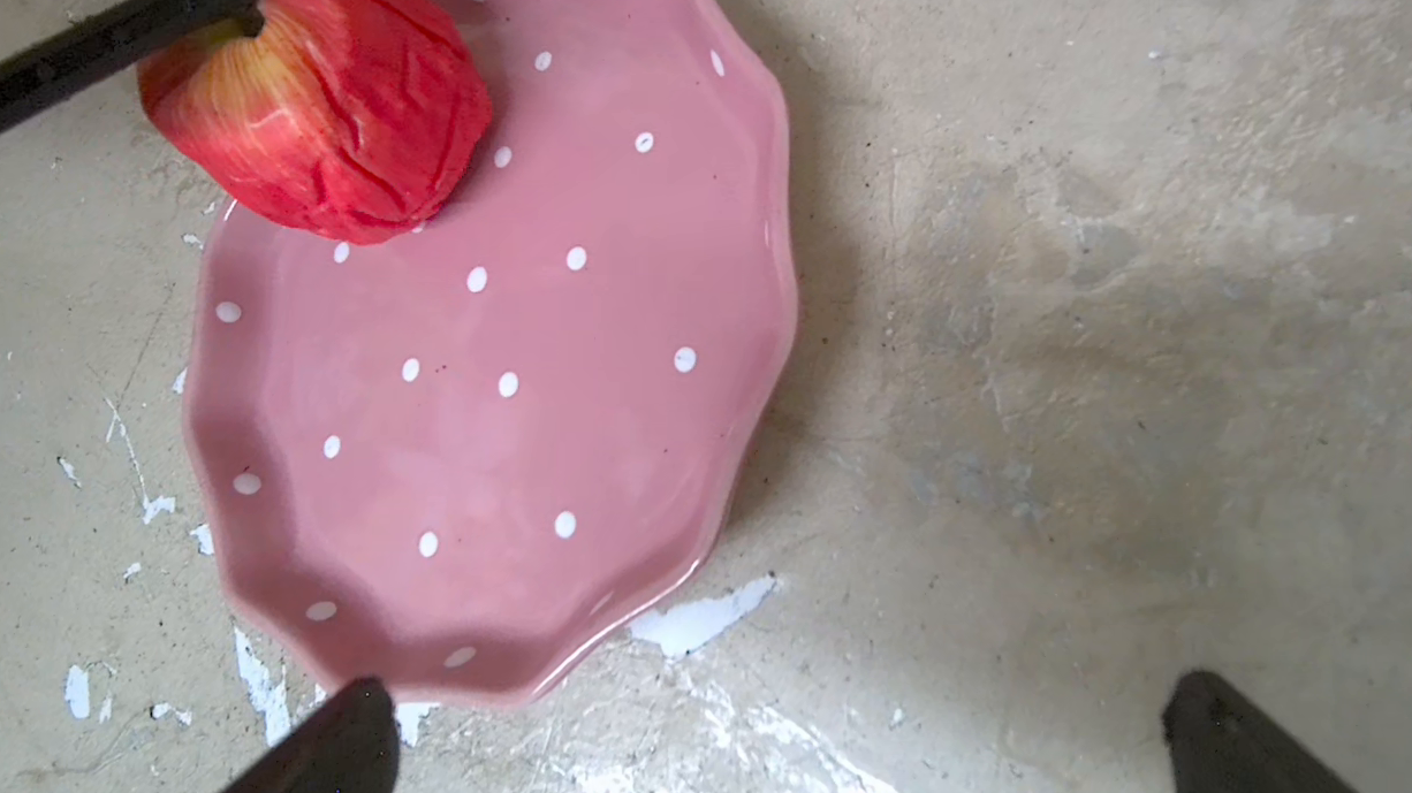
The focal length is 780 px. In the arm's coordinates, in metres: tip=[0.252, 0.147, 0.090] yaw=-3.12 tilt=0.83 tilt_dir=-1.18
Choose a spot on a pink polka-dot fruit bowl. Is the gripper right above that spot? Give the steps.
Pink polka-dot fruit bowl: at (473, 402)
Spot straight below the gripper: (911, 648)
Error right in the image ≈ -0.115 m
Error up in the image ≈ 0.052 m
Image right, in the arm's axes = (cos(yaw), sin(yaw)) = (cos(-3.12), sin(-3.12)) = (-1.000, -0.022)
Image up, in the arm's axes = (-sin(yaw), cos(yaw)) = (0.022, -1.000)
Move = error right × image right + error up × image up = -0.115 × (-1.000, -0.022) + 0.052 × (0.022, -1.000) = (0.116, -0.049) m
Target = tip + move = (0.252, 0.147) + (0.116, -0.049) = (0.368, 0.098) m
Distance to move = √(0.116² + (-0.049)²) = 0.126 m
Lined up (within 0.02 m)? 0.126 ≥ 0.02, so no
